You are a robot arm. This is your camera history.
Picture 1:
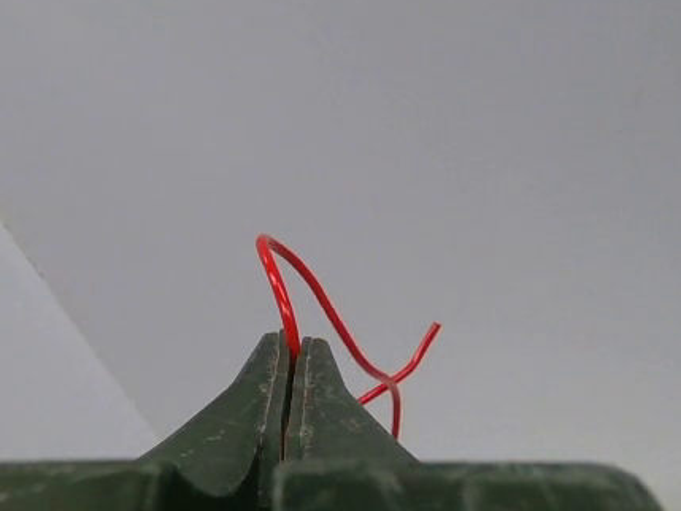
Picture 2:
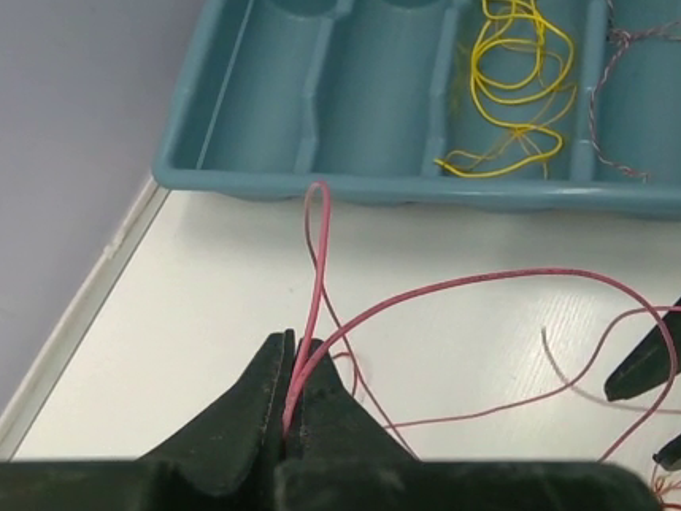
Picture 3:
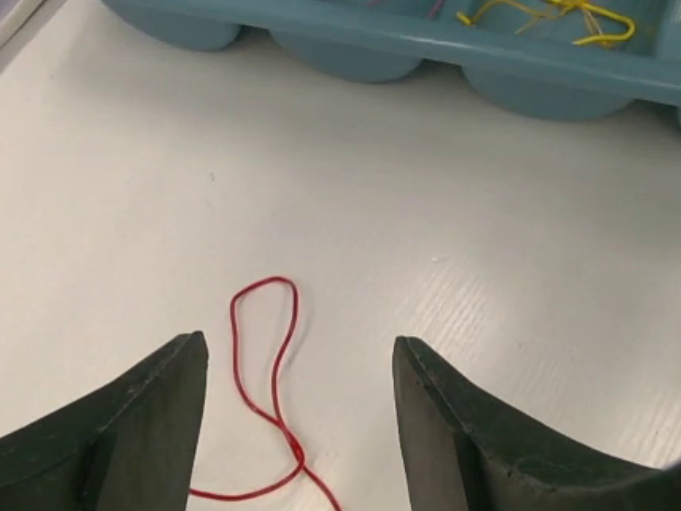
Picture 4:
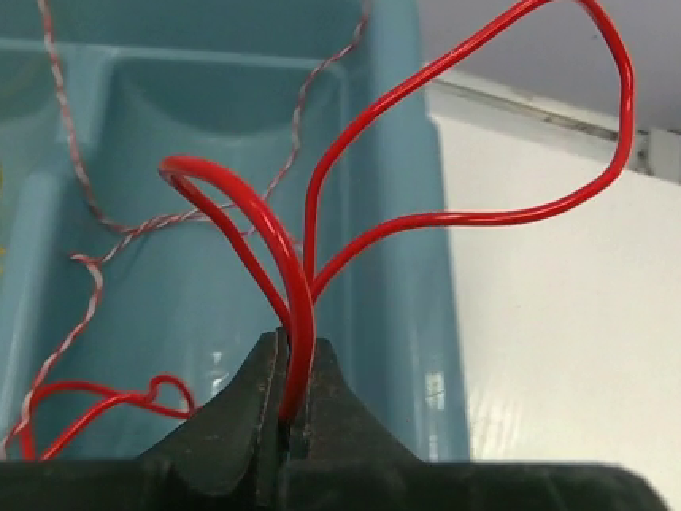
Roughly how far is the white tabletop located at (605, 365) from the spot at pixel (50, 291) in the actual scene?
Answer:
about 242 mm
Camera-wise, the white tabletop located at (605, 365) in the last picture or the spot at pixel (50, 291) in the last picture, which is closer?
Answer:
the spot at pixel (50, 291) in the last picture
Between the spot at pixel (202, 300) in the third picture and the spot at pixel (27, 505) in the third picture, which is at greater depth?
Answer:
the spot at pixel (202, 300) in the third picture
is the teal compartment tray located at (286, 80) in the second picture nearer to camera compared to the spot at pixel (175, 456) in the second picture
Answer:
no
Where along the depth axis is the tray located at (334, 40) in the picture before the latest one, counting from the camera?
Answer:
about 333 mm
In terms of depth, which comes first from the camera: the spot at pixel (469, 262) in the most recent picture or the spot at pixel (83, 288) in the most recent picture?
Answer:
the spot at pixel (83, 288) in the most recent picture
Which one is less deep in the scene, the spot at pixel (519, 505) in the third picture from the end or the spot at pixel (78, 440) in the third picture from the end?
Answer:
the spot at pixel (519, 505) in the third picture from the end
